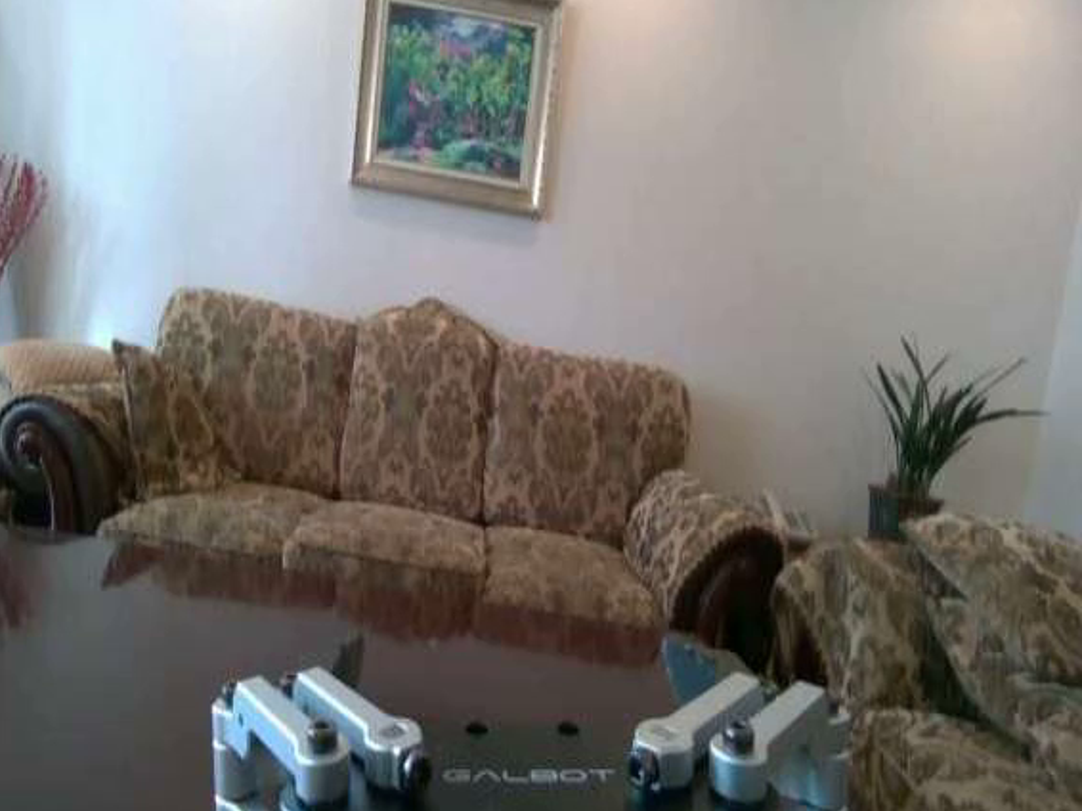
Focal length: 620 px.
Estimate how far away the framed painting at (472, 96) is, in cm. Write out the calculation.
Real size ≈ 80.0 cm
Edges: (359, 87), (554, 103)
Size in pixels = √((554 − 359)² + (103 − 87)²) = 196 px
Depth = focal length × real size / size in pixels = 620 × 80.0 / 196 = 253.1 cm
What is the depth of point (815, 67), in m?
2.54
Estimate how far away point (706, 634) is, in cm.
177.0
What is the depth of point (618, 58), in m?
2.55
